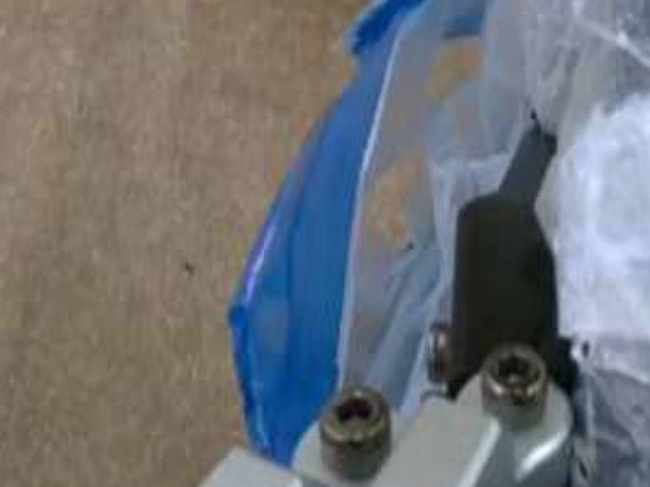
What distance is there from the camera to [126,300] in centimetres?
51.0

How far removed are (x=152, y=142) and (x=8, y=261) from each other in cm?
10.3

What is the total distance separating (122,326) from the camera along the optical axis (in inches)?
19.78

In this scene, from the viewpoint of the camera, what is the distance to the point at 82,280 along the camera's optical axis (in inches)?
20.17

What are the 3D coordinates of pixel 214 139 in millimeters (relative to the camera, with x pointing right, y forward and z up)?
(-72, 572, 55)

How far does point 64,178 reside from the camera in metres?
0.544

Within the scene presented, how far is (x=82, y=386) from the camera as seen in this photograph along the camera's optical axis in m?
0.483

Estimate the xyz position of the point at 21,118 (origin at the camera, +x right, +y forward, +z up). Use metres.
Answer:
(-0.190, 0.560, 0.062)

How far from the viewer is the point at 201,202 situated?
21.54 inches

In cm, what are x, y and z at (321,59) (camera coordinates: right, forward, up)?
(0.0, 61.7, 10.7)

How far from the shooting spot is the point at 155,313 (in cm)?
50.9

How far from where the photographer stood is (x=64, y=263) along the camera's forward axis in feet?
1.696

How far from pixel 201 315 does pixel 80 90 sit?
15.4 centimetres

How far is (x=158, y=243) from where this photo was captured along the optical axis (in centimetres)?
53.0
